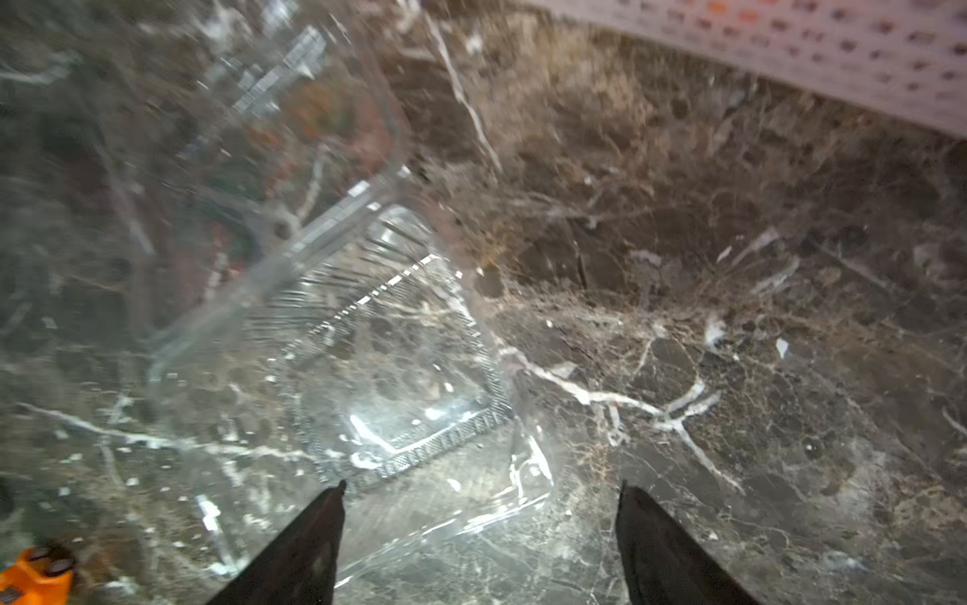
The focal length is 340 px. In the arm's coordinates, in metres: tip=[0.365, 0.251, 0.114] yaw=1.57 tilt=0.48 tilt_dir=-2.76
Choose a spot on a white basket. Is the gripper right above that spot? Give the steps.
White basket: at (878, 53)
Where the gripper would land: (513, 405)
Gap right in the picture ≈ 0.152 m
Gap up in the picture ≈ 0.151 m
Picture right, in the arm's axes = (cos(yaw), sin(yaw)) = (cos(1.57), sin(1.57)) = (0.001, 1.000)
Picture up, in the arm's axes = (-sin(yaw), cos(yaw)) = (-1.000, 0.001)
Move = gap right × picture right + gap up × picture up = 0.152 × (0.001, 1.000) + 0.151 × (-1.000, 0.001) = (-0.151, 0.152) m
Goal = tip + move = (0.365, 0.251) + (-0.151, 0.152) = (0.214, 0.403) m
Length of the move = √((-0.151)² + 0.152²) = 0.214 m
Lined up (within 0.02 m)? 0.214 ≥ 0.02, so no
